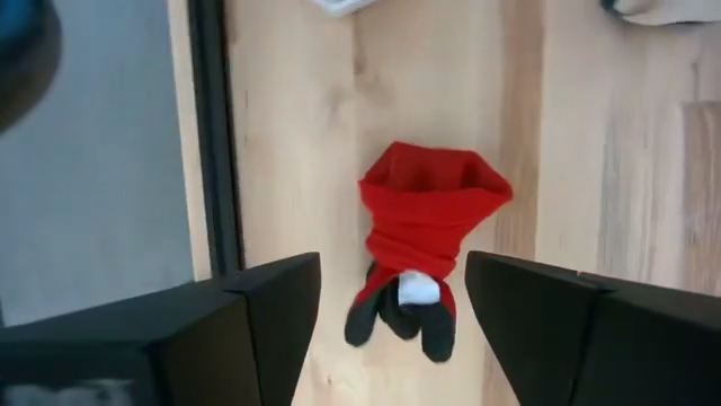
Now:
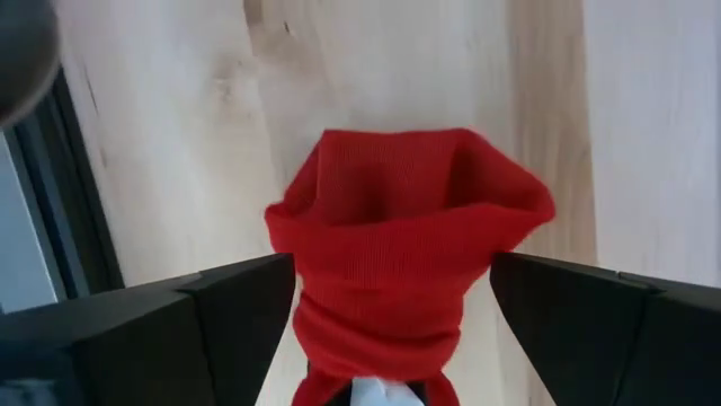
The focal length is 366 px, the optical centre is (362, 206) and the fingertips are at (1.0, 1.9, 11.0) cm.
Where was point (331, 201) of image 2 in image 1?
[398, 180]
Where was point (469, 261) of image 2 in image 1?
[467, 216]
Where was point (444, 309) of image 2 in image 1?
[450, 243]
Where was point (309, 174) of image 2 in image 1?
[384, 164]
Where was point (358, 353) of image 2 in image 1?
[407, 256]
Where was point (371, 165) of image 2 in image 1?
[420, 164]
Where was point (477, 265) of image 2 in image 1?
[471, 219]
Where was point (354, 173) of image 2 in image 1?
[411, 167]
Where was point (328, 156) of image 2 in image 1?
[396, 156]
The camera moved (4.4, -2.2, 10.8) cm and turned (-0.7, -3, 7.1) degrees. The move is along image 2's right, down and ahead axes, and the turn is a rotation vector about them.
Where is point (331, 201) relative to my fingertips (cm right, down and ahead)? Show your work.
In image 1: (398, 180)
Lens distortion: small
Corrected for the turn = (398, 180) rotated by (0.7, 3, -7.1) degrees = (414, 170)
Disparity in x = 414 − 331 = 83 px
Pixels from centre = 414 − 362 = 52 px
Depth = (focal length × move right − pixels from centre × move ahead) / disparity = (366 × 4.4 − 52 × 10.8) / 83 = (1610.4 − 561.6) / 83 = 1048.8 / 83 = 12.6 cm
Right of the camera = (x − centre x) × depth / focal length = (331 − 362) × 12.6 / 366 = -1.1 cm
Down from the camera = (y − centre y) × depth / focal length = (201 − 206) × 12.6 / 366 = -0.2 cm
From the fingertips = (right, down, depth) − fingertips = (-1.1, -0.2, 12.6) − (1.0, 1.9, 11.0) = (-2.1, -2.1, 1.6) cm
Is that point where the fingertips would close? no
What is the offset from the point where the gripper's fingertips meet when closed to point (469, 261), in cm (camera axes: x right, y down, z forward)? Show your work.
In image 1: (467, 216)
Lens distortion: small
Corrected for the turn = (467, 216) rotated by (0.7, 3, -7.1) degrees = (488, 197)
Disparity in y = 197 − 261 = -64 px
Pixels from centre = 197 − 206 = -9 px
Depth = (focal length × move down − pixels from centre × move ahead) / disparity = (366 × (-2.2) − (-9) × 10.8) / (-64) = (-805.2 − (-97.2)) / (-64) = -708 / (-64) = 11.1 cm
Right of the camera = (x − centre x) × depth / focal length = (469 − 362) × 11.1 / 366 = 3.2 cm
Down from the camera = (y − centre y) × depth / focal length = (261 − 206) × 11.1 / 366 = 1.7 cm
From the fingertips = (right, down, depth) − fingertips = (3.2, 1.7, 11.1) − (1.0, 1.9, 11.0) = (2.2, -0.2, 0.1) cm
Is that point where the fingertips would close? maybe
